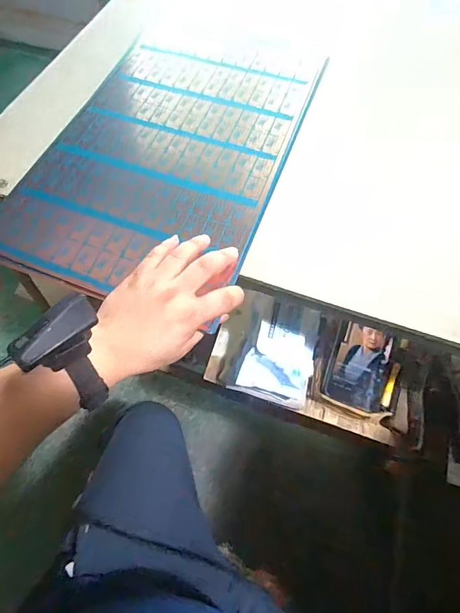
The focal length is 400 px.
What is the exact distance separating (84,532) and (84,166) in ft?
1.441

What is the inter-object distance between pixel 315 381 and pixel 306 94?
0.433 metres

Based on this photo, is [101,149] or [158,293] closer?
[158,293]

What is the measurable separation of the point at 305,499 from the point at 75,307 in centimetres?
92.3

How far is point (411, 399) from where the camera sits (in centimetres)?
62.4

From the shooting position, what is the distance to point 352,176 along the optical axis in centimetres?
59.0

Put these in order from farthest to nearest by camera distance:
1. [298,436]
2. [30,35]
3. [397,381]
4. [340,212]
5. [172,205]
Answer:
[30,35], [298,436], [397,381], [340,212], [172,205]

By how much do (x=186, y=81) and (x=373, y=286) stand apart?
40.5cm

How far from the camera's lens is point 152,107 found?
543 mm

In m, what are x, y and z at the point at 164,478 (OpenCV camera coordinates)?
(-0.099, 0.246, 0.619)

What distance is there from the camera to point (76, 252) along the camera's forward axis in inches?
17.31

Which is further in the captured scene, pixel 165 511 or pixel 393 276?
pixel 165 511

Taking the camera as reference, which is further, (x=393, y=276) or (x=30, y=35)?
(x=30, y=35)

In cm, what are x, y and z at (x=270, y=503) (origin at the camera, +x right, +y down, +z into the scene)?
(9.4, 48.2, 109.7)

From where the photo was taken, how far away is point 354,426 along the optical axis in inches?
24.73

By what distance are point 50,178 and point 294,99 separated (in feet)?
1.203

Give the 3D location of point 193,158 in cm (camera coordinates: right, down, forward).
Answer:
(-4.9, -19.7, 50.5)

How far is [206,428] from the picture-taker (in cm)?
115.7

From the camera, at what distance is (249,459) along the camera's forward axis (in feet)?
3.706

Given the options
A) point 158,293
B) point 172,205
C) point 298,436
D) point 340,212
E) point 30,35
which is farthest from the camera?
point 30,35

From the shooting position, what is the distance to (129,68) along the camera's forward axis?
0.578 metres

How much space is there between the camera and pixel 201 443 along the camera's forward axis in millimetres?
1155

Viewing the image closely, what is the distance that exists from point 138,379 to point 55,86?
81.1 cm
